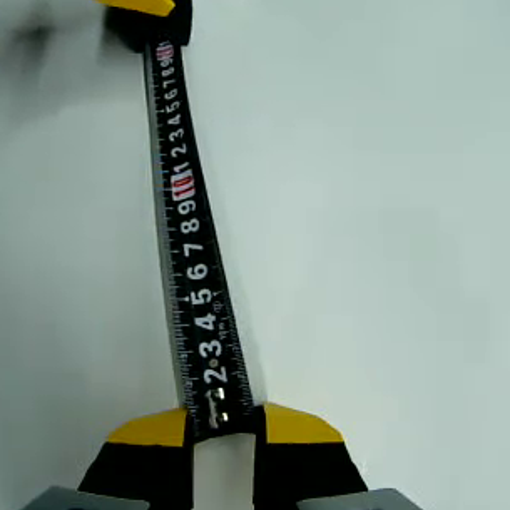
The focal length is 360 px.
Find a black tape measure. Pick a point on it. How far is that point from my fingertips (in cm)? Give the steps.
Where the fingertips would meet: pixel (236, 393), depth ≈ 12.5 cm
Black tape measure: pixel (209, 362), depth ≈ 11.4 cm
Forward = object depth - fingertip depth = 11.4 - 12.5 = -1.1 cm
Right of the fingertips ≈ -1.0 cm
Down from the fingertips ≈ -1.8 cm
Total distance = √(forward² + right² + down²) = √((-1.1)² + (-1.0)² + (-1.8)²) = 2.3 cm
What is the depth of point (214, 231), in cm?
14.0
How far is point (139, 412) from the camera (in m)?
0.123
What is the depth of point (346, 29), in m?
0.203
